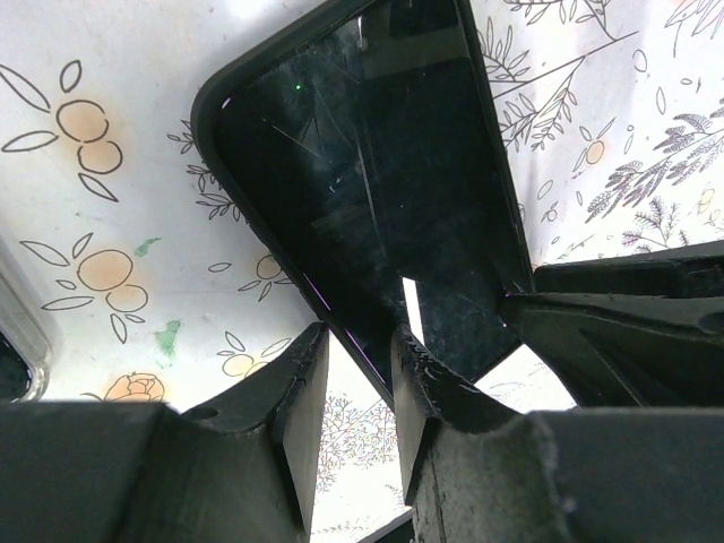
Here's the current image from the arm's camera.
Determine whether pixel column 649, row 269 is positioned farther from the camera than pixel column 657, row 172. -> no
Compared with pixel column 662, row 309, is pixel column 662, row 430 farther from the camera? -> no
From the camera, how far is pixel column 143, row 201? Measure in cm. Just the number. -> 10.8
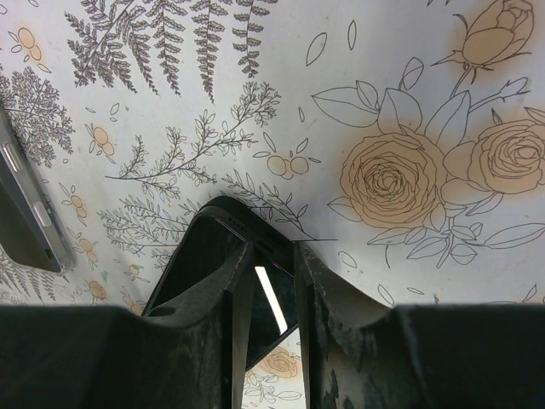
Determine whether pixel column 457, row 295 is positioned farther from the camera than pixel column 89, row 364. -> yes
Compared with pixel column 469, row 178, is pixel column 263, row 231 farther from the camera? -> yes
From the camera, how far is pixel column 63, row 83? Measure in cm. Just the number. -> 17.6
